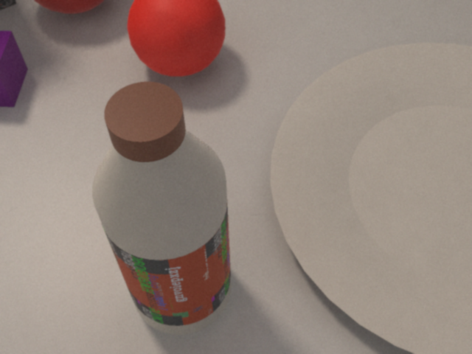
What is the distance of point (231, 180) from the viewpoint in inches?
15.99

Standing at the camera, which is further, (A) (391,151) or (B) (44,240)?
(A) (391,151)

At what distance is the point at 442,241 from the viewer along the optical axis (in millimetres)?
373

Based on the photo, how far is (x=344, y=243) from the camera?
367 mm

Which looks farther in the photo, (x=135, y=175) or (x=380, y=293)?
(x=380, y=293)

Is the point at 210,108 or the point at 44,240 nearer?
the point at 44,240

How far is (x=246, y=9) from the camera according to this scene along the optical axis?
19.81 inches

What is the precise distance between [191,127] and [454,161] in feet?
0.613

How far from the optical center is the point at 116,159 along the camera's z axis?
0.788 feet

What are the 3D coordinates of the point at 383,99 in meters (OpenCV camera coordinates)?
(0.108, -0.057, 0.435)

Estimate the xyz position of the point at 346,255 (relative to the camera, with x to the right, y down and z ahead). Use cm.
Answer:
(6.8, 4.8, 36.1)

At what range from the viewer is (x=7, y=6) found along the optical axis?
1.663 ft

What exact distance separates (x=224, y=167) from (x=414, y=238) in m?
0.135

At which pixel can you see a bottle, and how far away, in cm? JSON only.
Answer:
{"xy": [164, 210], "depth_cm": 24.4}

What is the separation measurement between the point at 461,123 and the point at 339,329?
182 mm

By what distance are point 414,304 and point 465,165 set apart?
11.6cm

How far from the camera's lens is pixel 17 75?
17.64 inches

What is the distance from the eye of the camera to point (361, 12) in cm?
50.0
